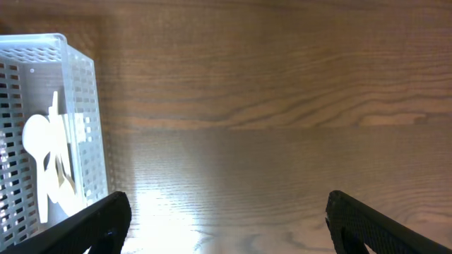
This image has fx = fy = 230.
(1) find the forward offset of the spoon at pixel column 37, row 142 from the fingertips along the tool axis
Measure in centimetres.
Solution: 22.5 cm
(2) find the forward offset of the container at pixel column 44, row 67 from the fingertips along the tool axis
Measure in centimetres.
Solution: 27.4 cm
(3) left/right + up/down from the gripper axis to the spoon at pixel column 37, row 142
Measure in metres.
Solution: left by 0.281 m, then down by 0.092 m
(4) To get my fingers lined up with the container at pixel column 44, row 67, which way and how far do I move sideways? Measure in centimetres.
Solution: left by 27.2 cm
